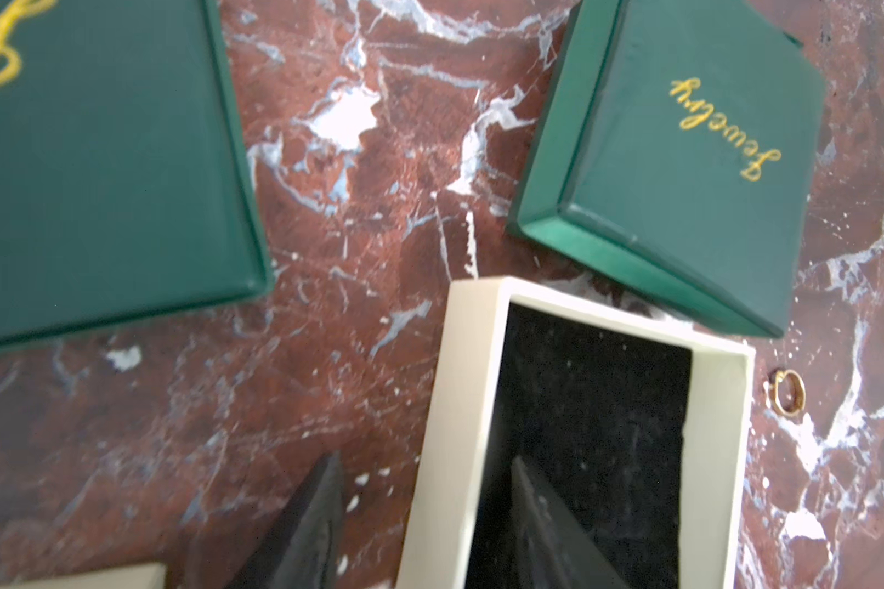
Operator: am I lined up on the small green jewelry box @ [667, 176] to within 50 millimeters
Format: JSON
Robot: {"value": false}
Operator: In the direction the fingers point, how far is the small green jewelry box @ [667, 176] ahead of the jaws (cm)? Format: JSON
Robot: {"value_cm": 3.2}
